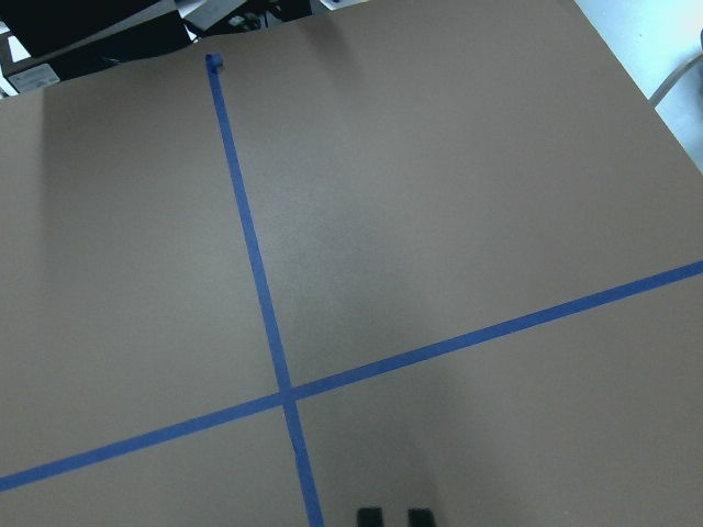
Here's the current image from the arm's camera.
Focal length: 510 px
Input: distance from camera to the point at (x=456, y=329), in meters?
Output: Somewhere near 0.40 m.
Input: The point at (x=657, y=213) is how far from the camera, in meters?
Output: Estimated at 0.43 m.
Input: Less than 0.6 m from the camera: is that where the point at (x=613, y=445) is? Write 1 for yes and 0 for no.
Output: 1
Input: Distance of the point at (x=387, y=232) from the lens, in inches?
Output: Roughly 17 in from the viewpoint.
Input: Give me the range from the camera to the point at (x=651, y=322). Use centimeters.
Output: The camera is 39 cm from the point at (x=651, y=322).
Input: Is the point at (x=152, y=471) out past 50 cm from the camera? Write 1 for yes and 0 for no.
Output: 0
